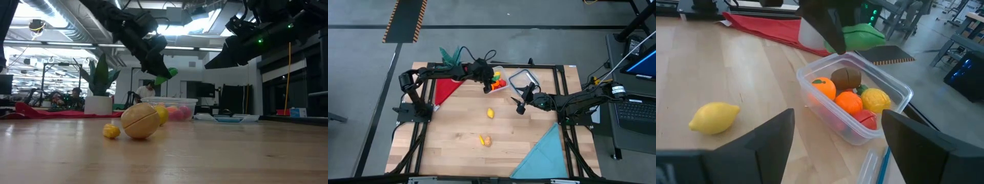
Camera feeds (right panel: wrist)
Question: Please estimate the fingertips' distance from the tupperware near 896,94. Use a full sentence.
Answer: The separation between the fingertips and the tupperware near 896,94 measures 10.7 inches.

